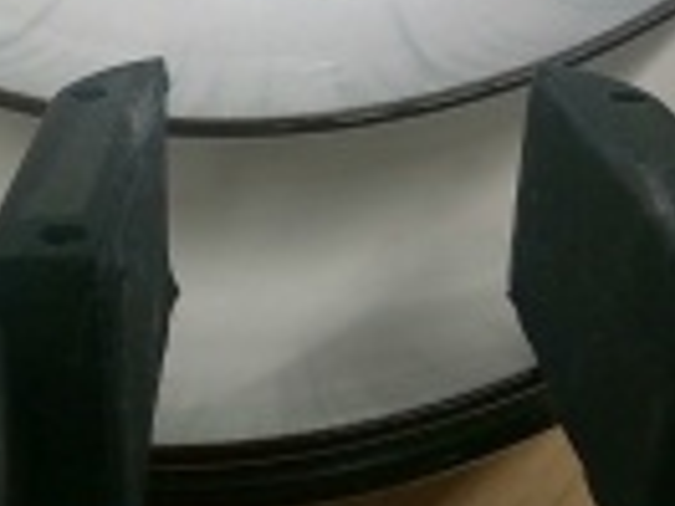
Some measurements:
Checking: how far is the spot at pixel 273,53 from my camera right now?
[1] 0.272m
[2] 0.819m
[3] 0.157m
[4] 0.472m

3

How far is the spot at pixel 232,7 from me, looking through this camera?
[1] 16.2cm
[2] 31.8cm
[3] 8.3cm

1

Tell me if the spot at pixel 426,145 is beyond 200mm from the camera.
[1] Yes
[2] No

2

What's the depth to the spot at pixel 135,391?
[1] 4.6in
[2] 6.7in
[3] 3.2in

3

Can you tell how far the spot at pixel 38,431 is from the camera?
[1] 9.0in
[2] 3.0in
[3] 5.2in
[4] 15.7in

2

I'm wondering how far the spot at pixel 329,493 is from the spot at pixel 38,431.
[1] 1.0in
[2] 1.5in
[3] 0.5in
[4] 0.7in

2

